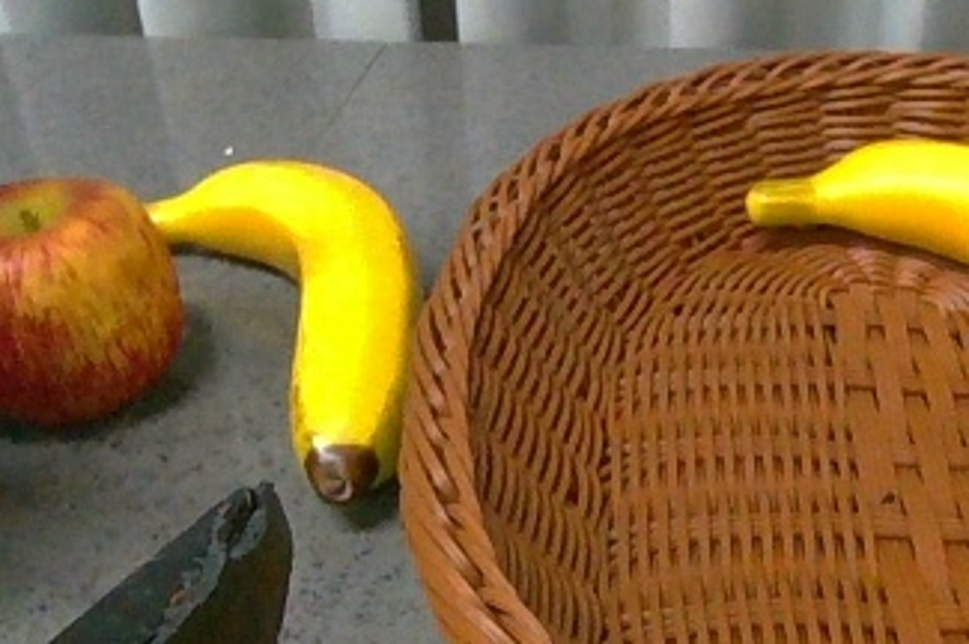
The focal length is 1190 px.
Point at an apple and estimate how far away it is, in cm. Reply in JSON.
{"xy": [55, 326], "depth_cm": 32.9}
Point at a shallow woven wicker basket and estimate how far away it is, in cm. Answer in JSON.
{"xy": [743, 564], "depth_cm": 29.4}
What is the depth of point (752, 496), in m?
0.316
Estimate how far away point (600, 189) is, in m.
0.383
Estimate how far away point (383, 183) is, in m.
0.497
